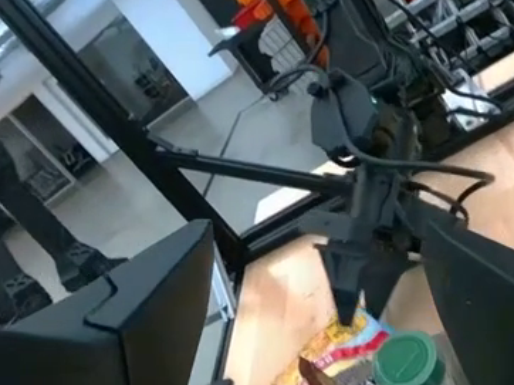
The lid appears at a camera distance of two hundred seventy-seven millimetres.
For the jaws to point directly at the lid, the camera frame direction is down.
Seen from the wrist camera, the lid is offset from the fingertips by seventy-three millimetres to the right.
